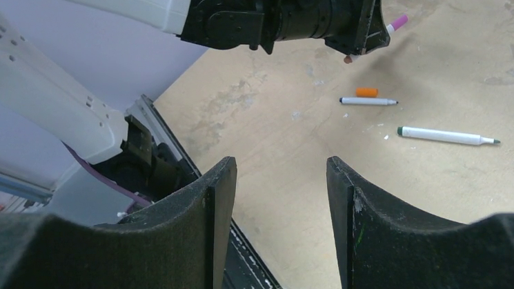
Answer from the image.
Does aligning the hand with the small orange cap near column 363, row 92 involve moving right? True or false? true
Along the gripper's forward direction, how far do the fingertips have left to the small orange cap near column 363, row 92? 0.242 m
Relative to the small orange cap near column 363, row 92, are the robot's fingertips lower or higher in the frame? lower
